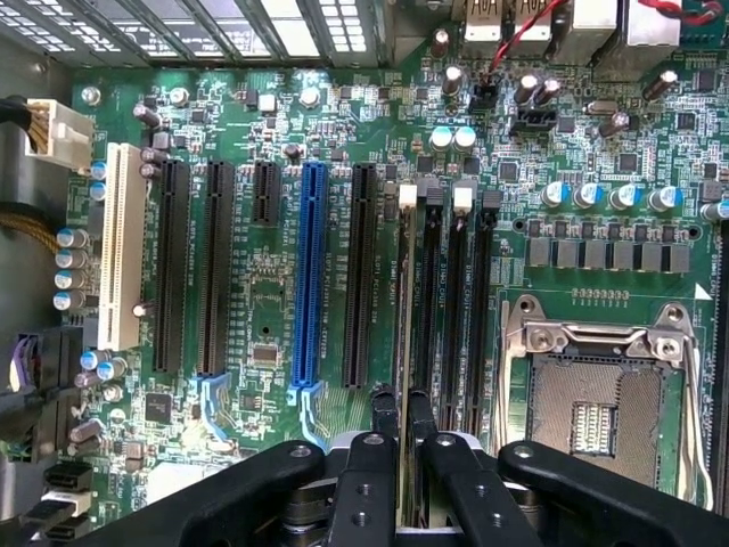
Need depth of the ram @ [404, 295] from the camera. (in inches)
Roughly 7 in.
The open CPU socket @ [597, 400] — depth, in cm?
The camera is 17 cm from the open CPU socket @ [597, 400].
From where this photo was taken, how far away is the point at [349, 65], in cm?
It's about 19 cm away.
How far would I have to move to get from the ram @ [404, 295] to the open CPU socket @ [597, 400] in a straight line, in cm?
Approximately 9 cm.
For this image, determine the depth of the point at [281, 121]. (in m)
Looks like 0.19 m.
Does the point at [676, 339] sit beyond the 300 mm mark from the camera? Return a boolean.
false
